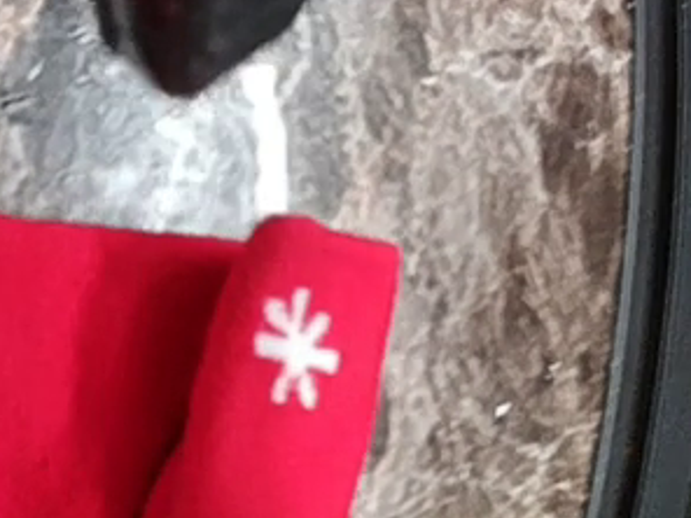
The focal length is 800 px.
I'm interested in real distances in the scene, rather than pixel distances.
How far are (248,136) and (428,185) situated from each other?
32mm

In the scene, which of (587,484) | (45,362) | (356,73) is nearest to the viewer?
(45,362)

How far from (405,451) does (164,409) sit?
0.148ft

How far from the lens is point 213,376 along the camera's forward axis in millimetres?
80

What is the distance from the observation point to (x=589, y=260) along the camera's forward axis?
145 mm

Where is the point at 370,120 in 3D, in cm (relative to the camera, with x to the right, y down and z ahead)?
(0.4, -2.0, 11.7)

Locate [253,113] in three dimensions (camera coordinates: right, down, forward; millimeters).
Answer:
(-12, -20, 106)

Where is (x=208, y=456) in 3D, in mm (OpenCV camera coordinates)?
(-14, 20, 79)

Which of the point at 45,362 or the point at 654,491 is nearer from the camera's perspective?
the point at 45,362

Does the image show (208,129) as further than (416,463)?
No

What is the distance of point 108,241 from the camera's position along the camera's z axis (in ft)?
0.29

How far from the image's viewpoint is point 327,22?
113 millimetres

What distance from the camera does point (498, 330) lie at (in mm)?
132

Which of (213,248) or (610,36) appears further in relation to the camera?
(610,36)

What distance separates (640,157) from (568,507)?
70 millimetres

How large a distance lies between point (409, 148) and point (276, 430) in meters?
0.06

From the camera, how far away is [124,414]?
0.291 ft

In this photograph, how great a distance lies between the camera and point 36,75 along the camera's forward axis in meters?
0.09

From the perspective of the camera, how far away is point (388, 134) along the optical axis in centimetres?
11.9

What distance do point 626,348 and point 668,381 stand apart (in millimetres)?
18

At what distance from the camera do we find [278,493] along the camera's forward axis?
0.08 m

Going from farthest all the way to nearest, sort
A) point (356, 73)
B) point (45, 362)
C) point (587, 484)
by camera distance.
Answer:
point (587, 484) > point (356, 73) > point (45, 362)

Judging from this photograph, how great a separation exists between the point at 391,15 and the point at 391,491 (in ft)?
0.24
